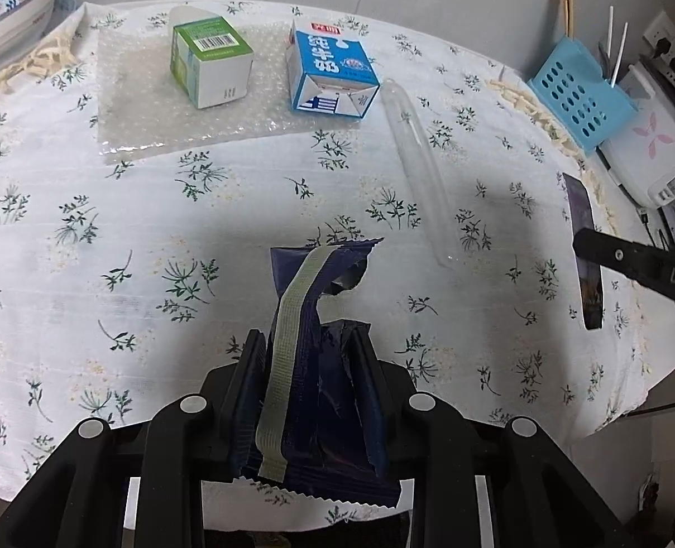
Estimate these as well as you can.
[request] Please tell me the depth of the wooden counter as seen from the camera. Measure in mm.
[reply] Not found.
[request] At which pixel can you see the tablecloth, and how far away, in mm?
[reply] (86, 239), 189 mm
